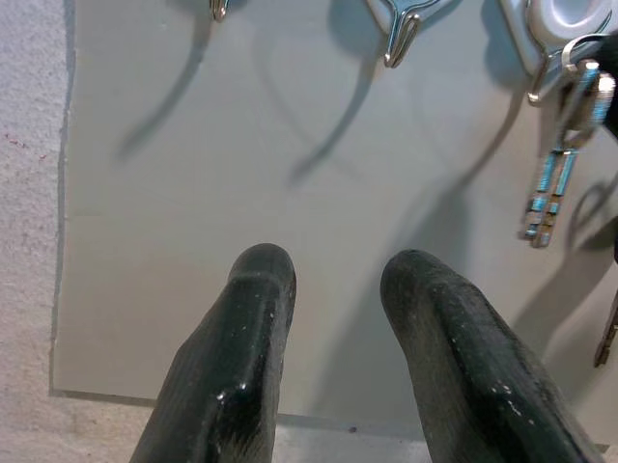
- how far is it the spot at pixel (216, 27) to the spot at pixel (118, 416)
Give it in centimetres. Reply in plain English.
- The distance separating the spot at pixel (216, 27) and the spot at pixel (118, 416) is roughly 17.0 centimetres.
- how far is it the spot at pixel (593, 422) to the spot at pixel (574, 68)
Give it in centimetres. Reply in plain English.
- The distance separating the spot at pixel (593, 422) and the spot at pixel (574, 68) is roughly 18.5 centimetres.
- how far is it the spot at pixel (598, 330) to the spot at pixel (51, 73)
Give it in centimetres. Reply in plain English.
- The distance separating the spot at pixel (598, 330) and the spot at pixel (51, 73) is roughly 25.9 centimetres.
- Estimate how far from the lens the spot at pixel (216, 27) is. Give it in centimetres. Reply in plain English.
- From the viewpoint of this photo, the spot at pixel (216, 27) is 13.8 centimetres away.
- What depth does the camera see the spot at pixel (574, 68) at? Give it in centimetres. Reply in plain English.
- In this image, the depth of the spot at pixel (574, 68) is roughly 12.7 centimetres.
